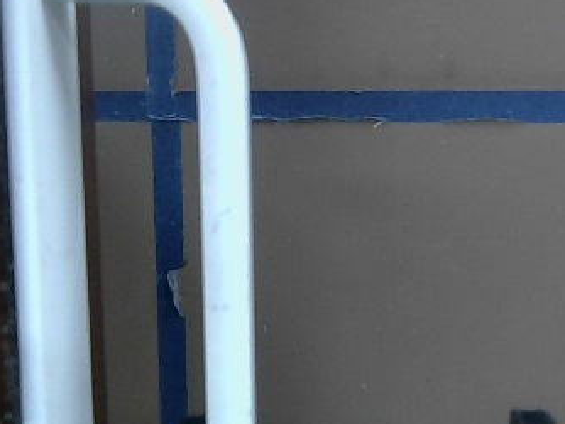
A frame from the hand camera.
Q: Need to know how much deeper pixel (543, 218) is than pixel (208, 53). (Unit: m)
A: 0.110
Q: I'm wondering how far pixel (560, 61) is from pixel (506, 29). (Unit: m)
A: 0.019
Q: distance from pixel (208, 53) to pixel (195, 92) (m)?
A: 0.126
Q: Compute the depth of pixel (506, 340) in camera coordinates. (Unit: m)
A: 0.247
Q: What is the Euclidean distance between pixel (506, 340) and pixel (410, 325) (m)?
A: 0.030
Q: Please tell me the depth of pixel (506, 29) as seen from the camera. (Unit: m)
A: 0.230
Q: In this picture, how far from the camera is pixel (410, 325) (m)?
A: 0.252
